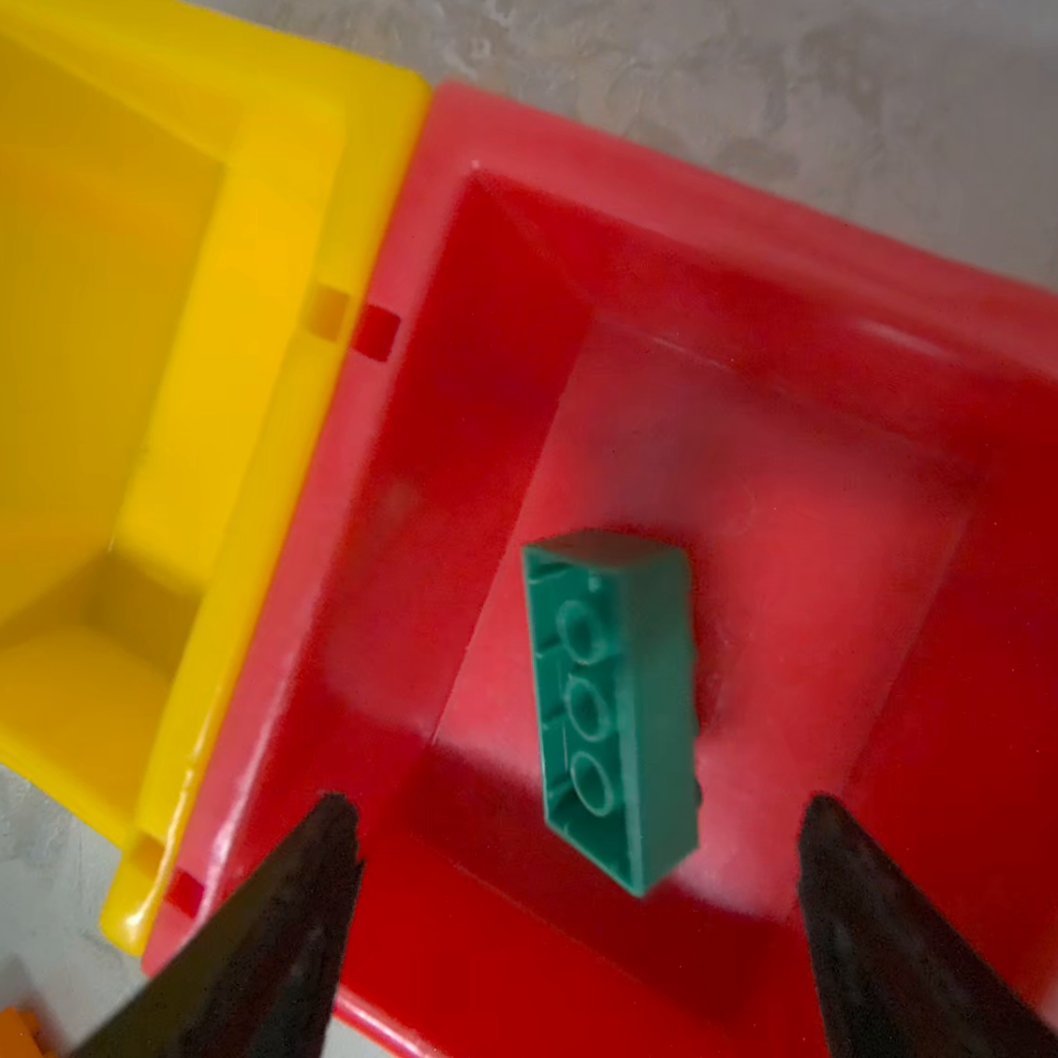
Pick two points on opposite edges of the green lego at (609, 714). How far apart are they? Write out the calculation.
Actual size: about 3.4 cm
Edges: (538, 719), (695, 710)
Size in the image = sqrt((695 - 538)^2 + (719 - 710)^2) = 157 px
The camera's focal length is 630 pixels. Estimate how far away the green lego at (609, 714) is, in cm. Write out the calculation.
Distance = focal length * actual size / size in the image = 630 * 3.4 / 157 = 13.6 cm
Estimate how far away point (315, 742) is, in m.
0.11
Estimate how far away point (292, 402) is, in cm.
9.7
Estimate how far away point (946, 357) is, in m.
0.08
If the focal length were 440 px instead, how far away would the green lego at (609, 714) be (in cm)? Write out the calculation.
Distance = focal length * actual size / size in the image = 440 * 3.4 / 157 = 9.5 cm
